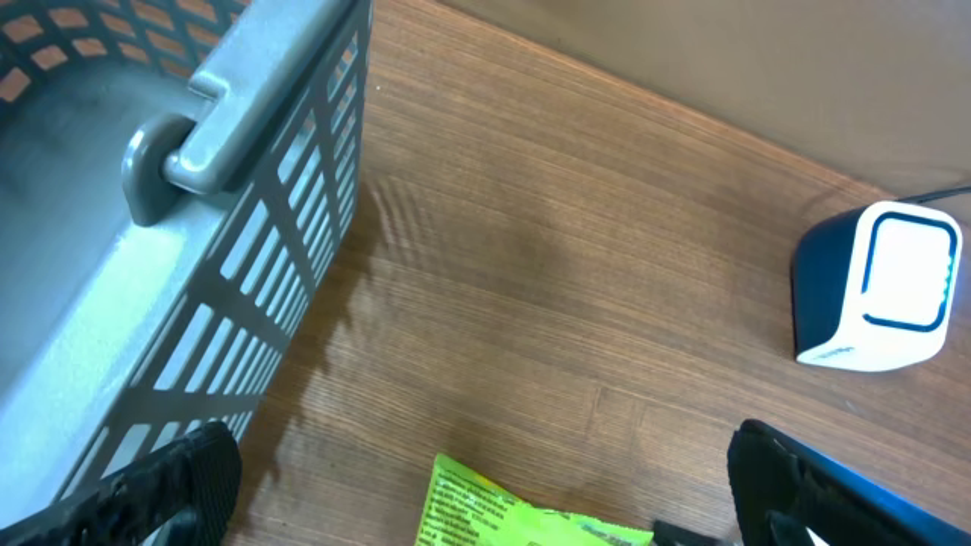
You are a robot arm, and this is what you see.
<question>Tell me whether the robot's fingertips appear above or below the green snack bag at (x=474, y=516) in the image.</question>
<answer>In the image, the robot's fingertips are above the green snack bag at (x=474, y=516).</answer>
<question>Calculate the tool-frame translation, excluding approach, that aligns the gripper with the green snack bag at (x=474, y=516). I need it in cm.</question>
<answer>The sideways and vertical offset from the gripper's axis to the green snack bag at (x=474, y=516) is 0.8 cm to the left and 20.0 cm down.</answer>
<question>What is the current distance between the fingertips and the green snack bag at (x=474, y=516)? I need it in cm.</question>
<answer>Estimated at 24.4 cm.</answer>
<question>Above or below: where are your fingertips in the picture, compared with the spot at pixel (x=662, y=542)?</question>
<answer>The fingertips appear above the spot at pixel (x=662, y=542) in the picture.</answer>
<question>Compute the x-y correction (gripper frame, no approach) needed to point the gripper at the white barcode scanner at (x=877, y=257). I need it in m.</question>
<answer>Shift 0.286 m to the right and 0.074 m down.</answer>
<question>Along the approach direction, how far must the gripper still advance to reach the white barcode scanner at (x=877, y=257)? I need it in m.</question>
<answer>Close to 0.257 m.</answer>
